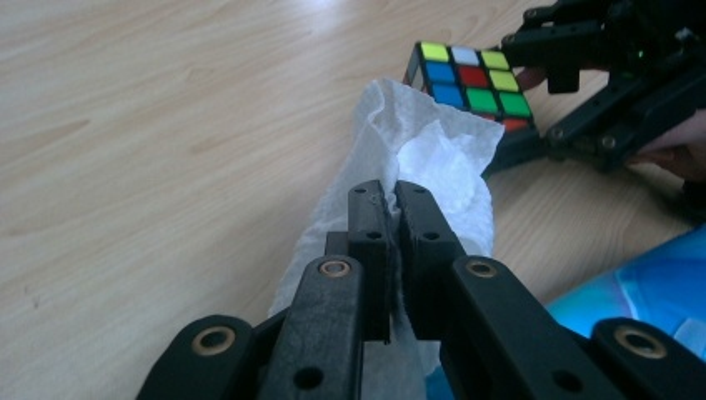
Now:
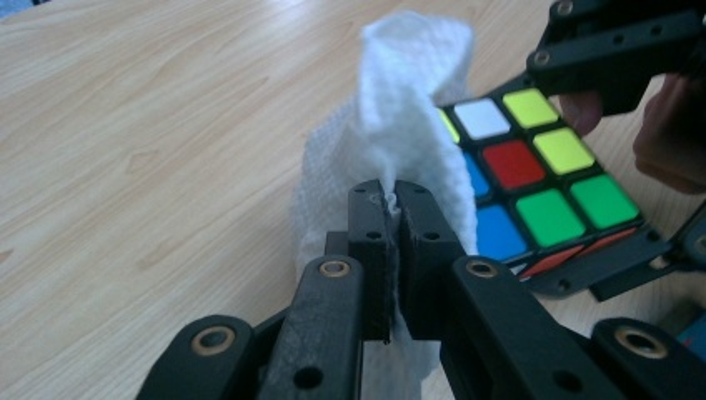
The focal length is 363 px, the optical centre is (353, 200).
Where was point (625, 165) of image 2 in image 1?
hidden
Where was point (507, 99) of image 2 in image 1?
moved
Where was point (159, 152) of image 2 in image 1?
[214, 71]
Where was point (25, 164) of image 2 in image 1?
[103, 60]
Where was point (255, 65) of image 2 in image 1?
[301, 20]
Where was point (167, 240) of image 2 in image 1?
[216, 136]
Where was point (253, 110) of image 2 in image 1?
[297, 54]
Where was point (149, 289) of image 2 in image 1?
[198, 167]
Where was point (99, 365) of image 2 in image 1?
[155, 213]
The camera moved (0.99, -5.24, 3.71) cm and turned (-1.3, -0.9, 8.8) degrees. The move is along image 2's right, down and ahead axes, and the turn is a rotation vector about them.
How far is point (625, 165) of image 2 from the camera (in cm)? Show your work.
In image 1: hidden, so can't triangulate
Depth: about 24.2 cm
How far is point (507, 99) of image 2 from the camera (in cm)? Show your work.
In image 1: it moved, so can't triangulate
Depth: about 12.4 cm
